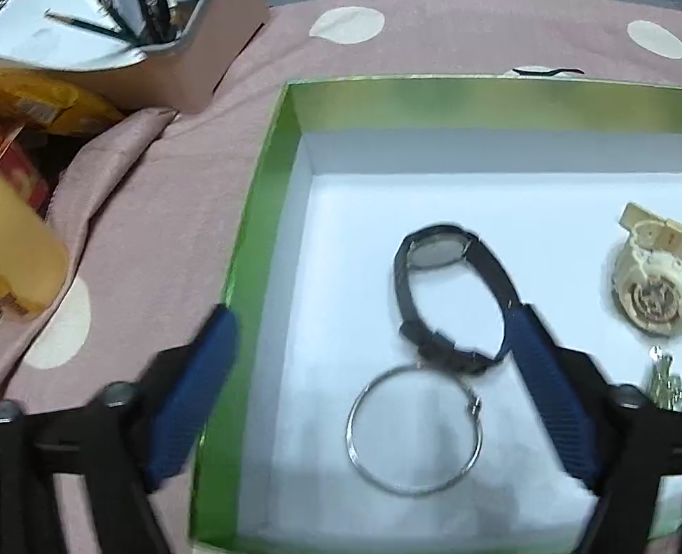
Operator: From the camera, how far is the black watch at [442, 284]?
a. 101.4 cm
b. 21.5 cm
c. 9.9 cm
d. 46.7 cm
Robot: b
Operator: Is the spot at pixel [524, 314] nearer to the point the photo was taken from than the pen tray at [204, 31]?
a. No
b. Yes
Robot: b
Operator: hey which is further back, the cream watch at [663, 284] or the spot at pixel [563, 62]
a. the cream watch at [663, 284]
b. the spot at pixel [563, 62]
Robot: b
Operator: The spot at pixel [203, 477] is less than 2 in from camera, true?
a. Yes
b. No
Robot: b
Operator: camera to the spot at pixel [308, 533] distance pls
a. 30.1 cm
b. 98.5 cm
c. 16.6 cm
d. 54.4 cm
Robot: c
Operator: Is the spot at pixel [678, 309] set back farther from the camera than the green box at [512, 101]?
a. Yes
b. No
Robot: b
